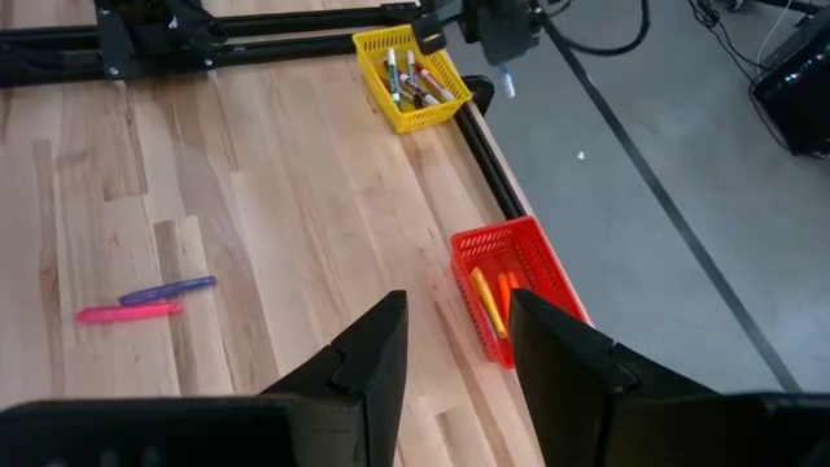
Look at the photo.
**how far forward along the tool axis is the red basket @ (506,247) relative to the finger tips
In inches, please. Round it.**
I'd say 16 inches.

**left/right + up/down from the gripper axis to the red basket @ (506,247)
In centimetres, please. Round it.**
Shift 9 centimetres right and 15 centimetres down.

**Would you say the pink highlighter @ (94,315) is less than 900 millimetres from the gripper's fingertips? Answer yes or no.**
Yes

